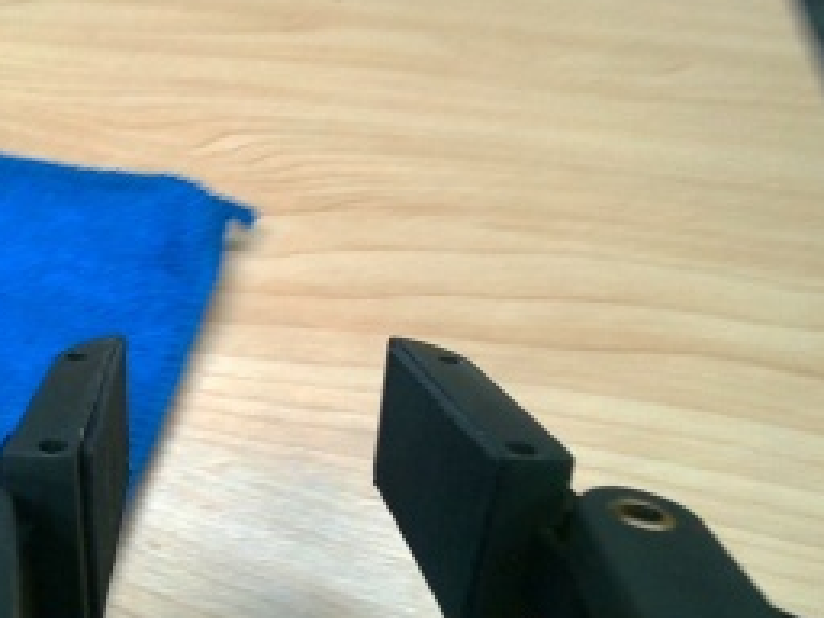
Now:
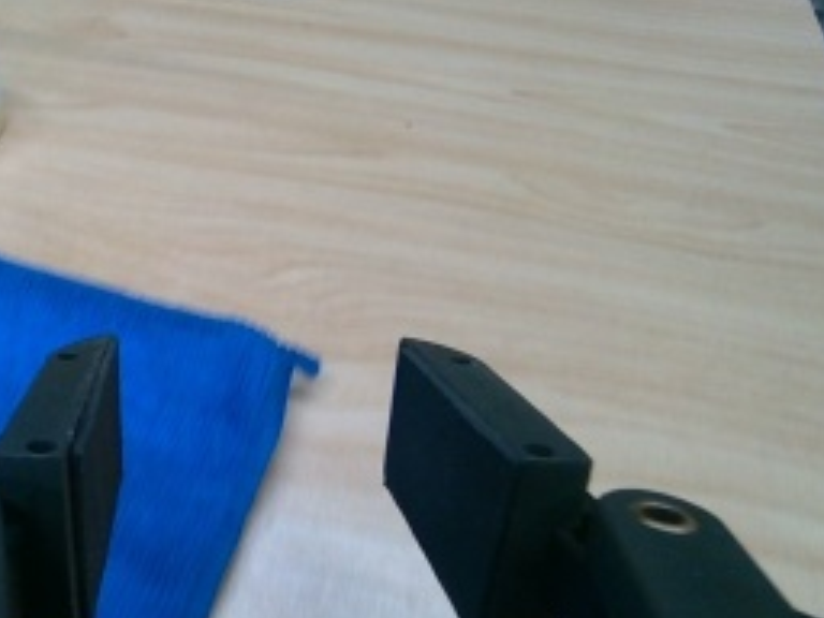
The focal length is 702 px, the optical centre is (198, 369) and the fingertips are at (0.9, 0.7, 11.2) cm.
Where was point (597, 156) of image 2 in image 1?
[526, 17]
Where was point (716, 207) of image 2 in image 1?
[641, 55]
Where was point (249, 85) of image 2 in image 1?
out of view
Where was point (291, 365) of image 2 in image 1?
[226, 214]
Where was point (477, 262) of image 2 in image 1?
[409, 118]
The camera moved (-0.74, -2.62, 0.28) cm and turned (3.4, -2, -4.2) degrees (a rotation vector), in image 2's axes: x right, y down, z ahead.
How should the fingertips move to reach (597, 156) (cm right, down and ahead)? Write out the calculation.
Match in image 1: (526, 17)
Lens distortion: small
With the camera's turn undone = (526, 17) rotated by (-3.4, 2, 4.2) degrees = (570, 87)
Parallax in y = 87 - 156 = -69 px
Pixels from centre = 87 - 369 = -282 px
Depth = (focal length × move down - pixels from centre × move ahead) / parallax = (702 × (-2.62) - (-282) × 0.28) / (-69) = (-1839.24 - (-78.96)) / (-69) = -1760.28 / (-69) = 25.5 cm
Right of the camera = (x - centre x) × depth / focal length = (597 - 198) × 25.5 / 702 = 14.5 cm
Down from the camera = (y - centre y) × depth / focal length = (156 - 369) × 25.5 / 702 = -7.7 cm
Offset = (right, down, depth) - fingertips = (14.5, -7.7, 25.5) - (0.9, 0.7, 11.2) = (13.6, -8.4, 14.3) cm
Between the fingers? no
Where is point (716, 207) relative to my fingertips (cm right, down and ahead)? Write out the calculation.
Match in image 1: (641, 55)
Lens distortion: small
With the camera's turn undone = (641, 55) rotated by (-3.4, 2, 4.2) degrees = (686, 131)
Parallax in y = 131 - 207 = -76 px
Pixels from centre = 131 - 369 = -238 px
Depth = (focal length × move down - pixels from centre × move ahead) / parallax = (702 × (-2.62) - (-238) × 0.28) / (-76) = (-1839.24 - (-66.64)) / (-76) = -1772.6 / (-76) = 23.3 cm
Right of the camera ≈ 17.4 cm
Down from the camera ≈ -5.4 cm
Offset = (right, down, depth) - fingertips = (17.4, -5.4, 23.3) - (0.9, 0.7, 11.2) = (16.5, -6.1, 12.1) cm
Between the fingers? no
